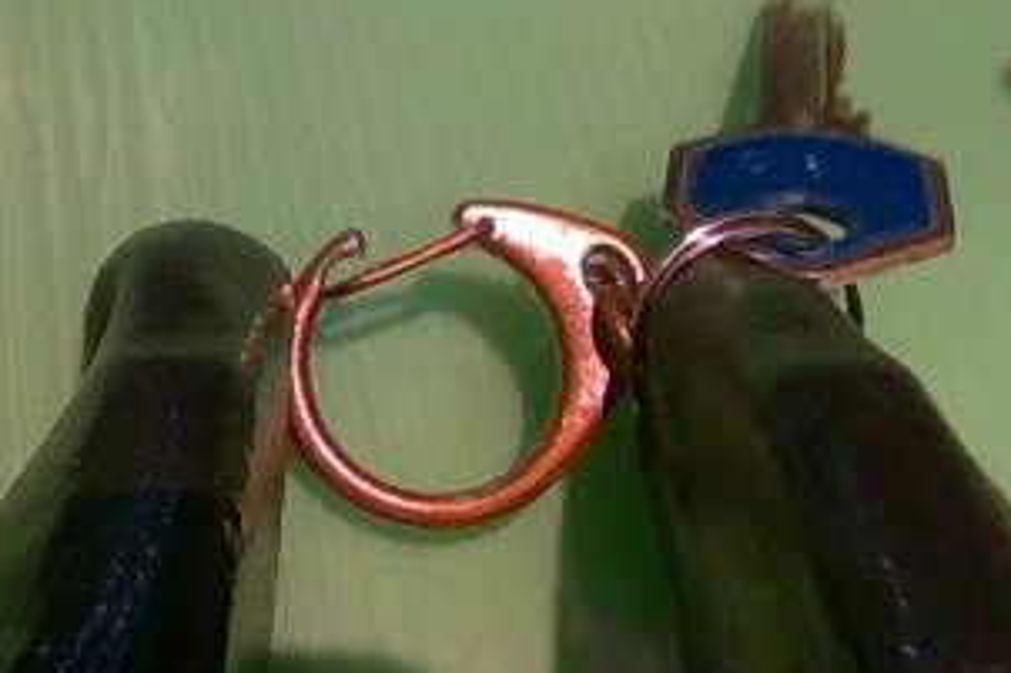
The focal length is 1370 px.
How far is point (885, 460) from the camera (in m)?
0.069
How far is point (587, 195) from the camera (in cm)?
13.6
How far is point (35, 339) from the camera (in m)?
0.123
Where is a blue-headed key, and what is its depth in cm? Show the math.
Position in the image: (805, 159)
Opposite edges: (753, 117), (950, 244)
Span in pixels = √((950 - 753)² + (244 - 117)²) = 234 px
Actual span ≈ 1.9 cm
Depth = focal length × actual span / span in pixels = 1370 × 1.9 / 234 = 11.1 cm
